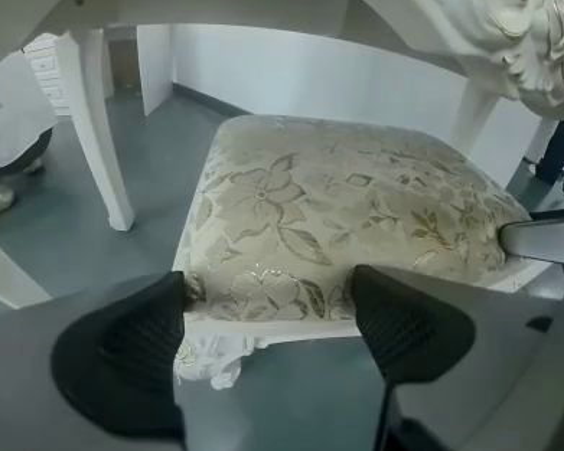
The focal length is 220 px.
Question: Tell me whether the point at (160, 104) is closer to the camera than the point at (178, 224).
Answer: No.

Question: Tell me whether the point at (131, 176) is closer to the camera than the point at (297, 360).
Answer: No.

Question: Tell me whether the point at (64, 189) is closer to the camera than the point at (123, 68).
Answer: Yes.

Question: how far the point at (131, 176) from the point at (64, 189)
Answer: 28.7 centimeters.

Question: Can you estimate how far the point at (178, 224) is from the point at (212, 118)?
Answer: 89.0 centimeters.

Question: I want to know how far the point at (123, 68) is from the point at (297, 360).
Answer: 228.4 centimeters.

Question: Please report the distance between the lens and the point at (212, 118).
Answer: 121.7 centimeters.

